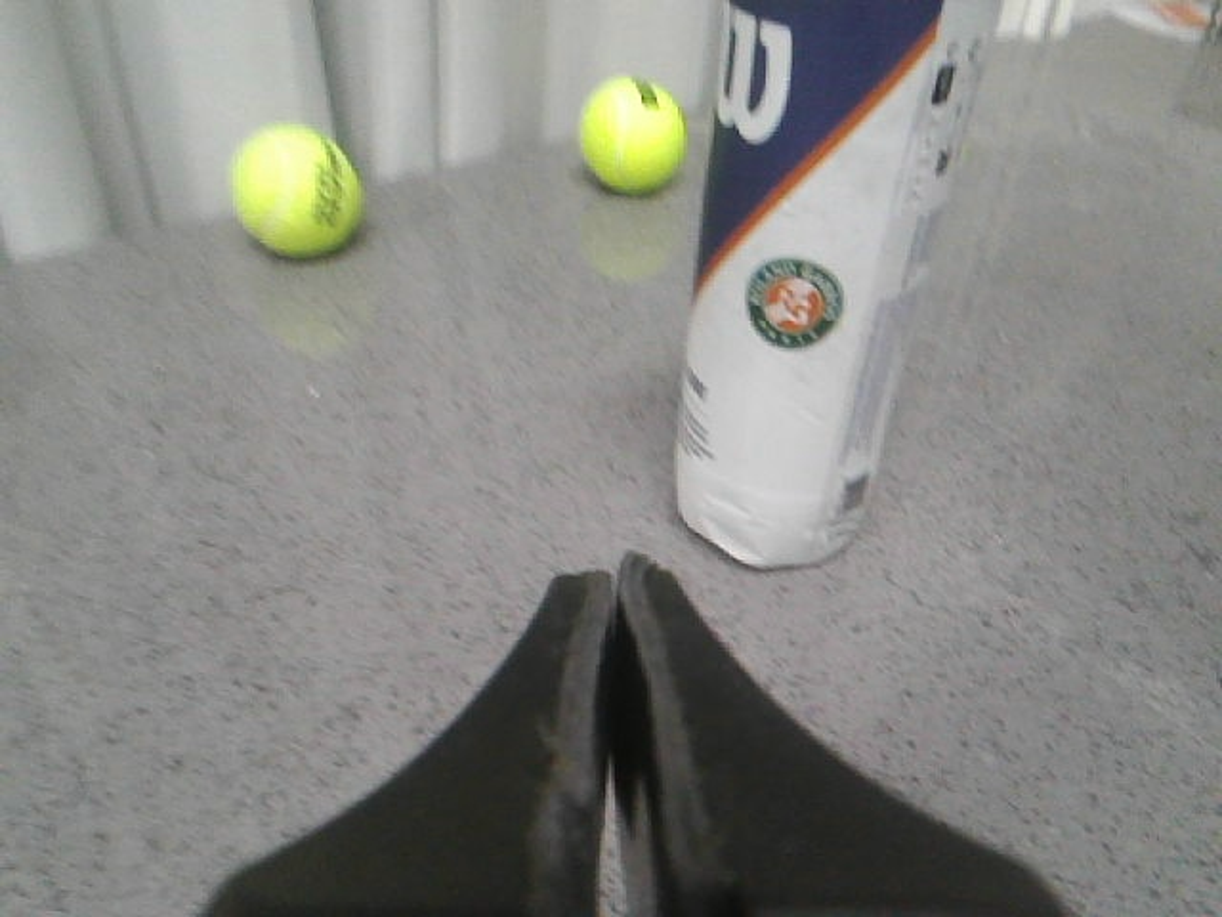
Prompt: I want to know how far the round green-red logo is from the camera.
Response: 267mm.

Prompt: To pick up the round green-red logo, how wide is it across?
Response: 27mm.

